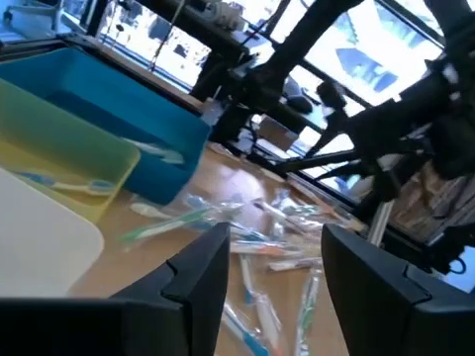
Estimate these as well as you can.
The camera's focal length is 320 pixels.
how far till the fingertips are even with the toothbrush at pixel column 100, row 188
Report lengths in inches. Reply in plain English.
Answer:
That'd be 9.9 inches.
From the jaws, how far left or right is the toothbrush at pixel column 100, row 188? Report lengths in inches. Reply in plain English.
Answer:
Estimate: 7.1 inches to the left.
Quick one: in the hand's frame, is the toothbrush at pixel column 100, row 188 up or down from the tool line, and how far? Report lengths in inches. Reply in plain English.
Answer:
It's 3.1 inches down in the gripper's frame.
